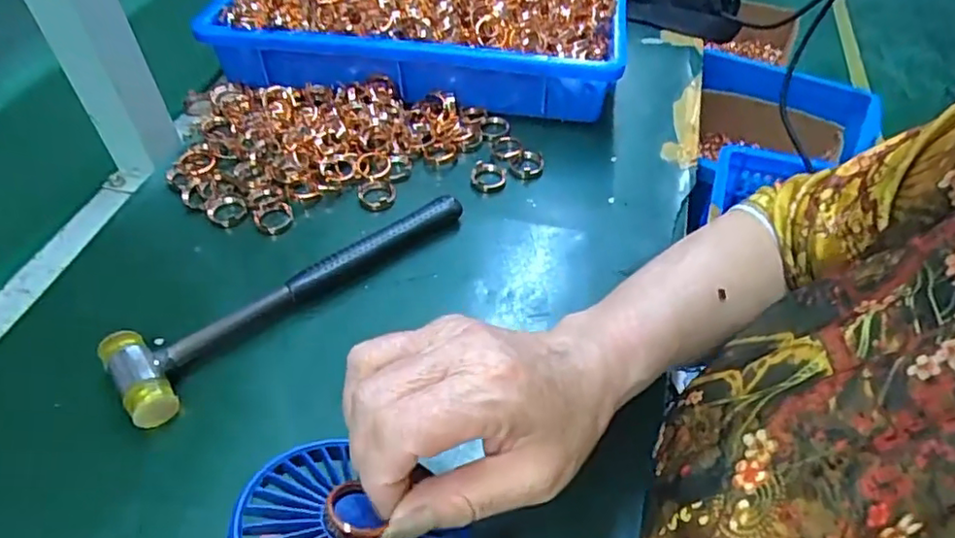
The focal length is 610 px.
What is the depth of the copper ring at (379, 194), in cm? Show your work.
Edge pixels: (357, 196), (396, 196)
Actual size ≈ 3.0 cm
Size in pixels = 396 - 357 = 39 px
Depth = focal length × actual size / size in pixels = 610 × 3.0 / 39 = 46.9 cm
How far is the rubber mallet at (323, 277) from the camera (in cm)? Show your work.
Edge pixels: (101, 361), (462, 211)
Actual size ≈ 25.6 cm
Size in pixels = √((462 - 101)² + (361 - 211)²) = 391 px
Depth = focal length × actual size / size in pixels = 610 × 25.6 / 391 = 39.9 cm
